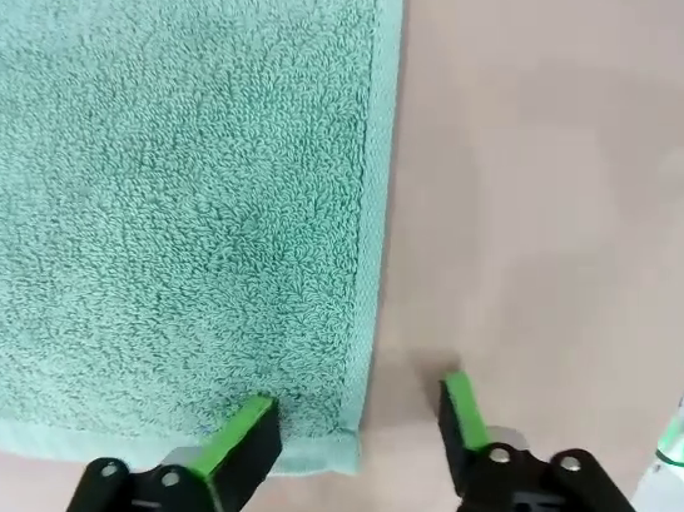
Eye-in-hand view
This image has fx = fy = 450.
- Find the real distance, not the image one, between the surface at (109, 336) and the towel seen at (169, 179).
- 5.5 cm or so.
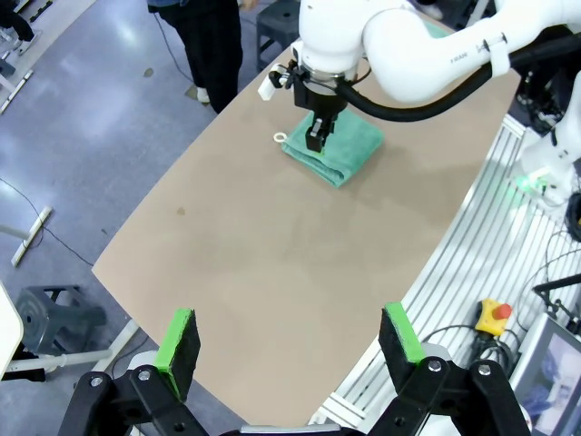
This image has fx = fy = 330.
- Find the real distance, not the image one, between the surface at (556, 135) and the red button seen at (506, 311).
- 48.7 cm or so.
